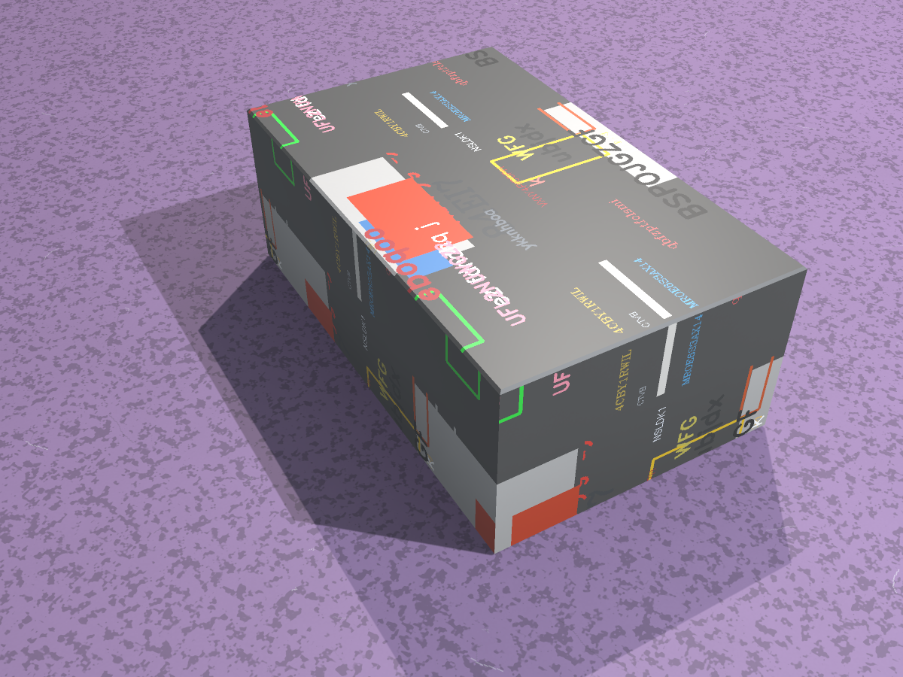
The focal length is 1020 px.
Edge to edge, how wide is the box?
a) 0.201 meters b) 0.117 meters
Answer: b
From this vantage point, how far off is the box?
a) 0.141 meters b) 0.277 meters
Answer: b
